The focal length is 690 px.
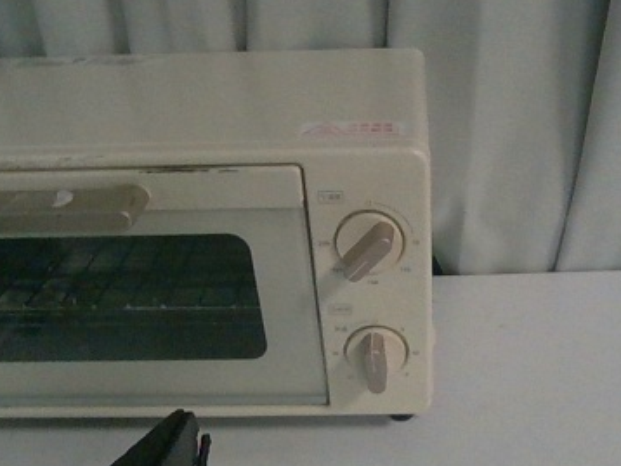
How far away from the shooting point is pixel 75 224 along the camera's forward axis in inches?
13.40

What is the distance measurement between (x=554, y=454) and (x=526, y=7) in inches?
11.77

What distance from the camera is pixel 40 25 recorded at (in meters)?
0.526

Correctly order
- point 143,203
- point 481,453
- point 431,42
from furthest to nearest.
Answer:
point 431,42 > point 481,453 > point 143,203

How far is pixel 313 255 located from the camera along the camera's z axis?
0.367 meters

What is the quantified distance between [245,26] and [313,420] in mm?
282

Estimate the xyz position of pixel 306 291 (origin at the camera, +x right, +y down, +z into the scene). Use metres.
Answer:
(-0.002, 0.032, 0.378)

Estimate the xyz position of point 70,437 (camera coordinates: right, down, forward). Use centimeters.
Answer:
(-15.5, 13.4, 46.4)

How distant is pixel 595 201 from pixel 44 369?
418 millimetres

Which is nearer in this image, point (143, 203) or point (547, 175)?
point (143, 203)

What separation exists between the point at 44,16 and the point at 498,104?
333 mm

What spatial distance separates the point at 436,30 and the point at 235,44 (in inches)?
5.79

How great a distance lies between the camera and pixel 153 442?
90 mm

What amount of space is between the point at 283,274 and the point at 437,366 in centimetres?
17.7

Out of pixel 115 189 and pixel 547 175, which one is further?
pixel 547 175

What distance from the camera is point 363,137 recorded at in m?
0.348

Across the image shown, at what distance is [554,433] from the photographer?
1.392ft

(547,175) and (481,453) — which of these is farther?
(547,175)

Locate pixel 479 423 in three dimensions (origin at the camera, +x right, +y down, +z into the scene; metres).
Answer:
(0.111, 0.125, 0.438)

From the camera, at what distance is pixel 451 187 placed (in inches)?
21.33

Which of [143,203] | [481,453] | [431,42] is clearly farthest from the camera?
[431,42]

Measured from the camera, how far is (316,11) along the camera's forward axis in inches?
19.25

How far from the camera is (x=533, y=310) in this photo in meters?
0.541
